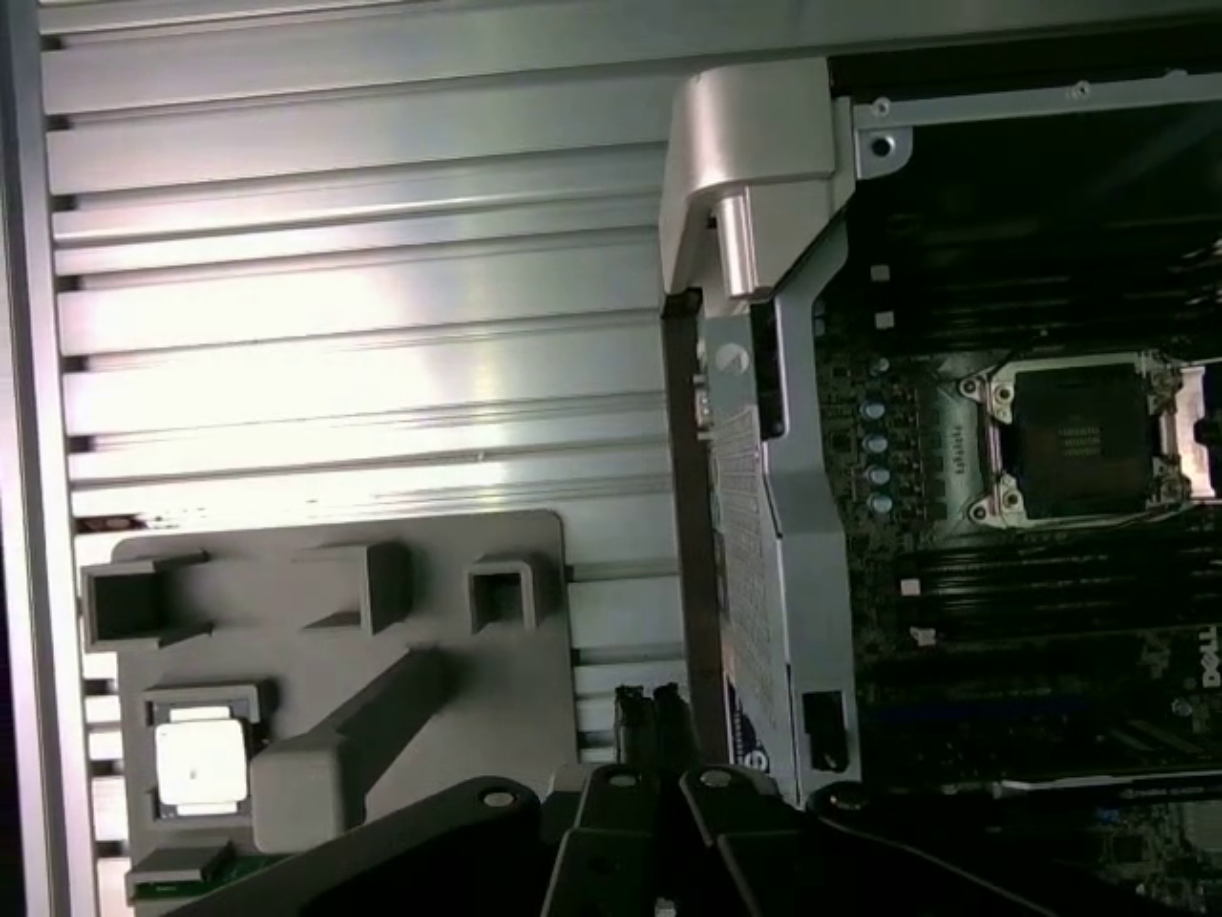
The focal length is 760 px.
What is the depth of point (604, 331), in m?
0.358
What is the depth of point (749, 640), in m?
0.252
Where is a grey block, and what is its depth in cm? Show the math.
Location: (128, 616)
Opposite edges: (143, 558), (149, 647)
Apparent span = √((149 − 143)² + (647 − 558)²) = 89 px
Physical span ≈ 3.9 cm
Depth = focal length × physical span / apparent span = 760 × 3.9 / 89 = 33.3 cm
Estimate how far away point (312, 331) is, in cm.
36.4
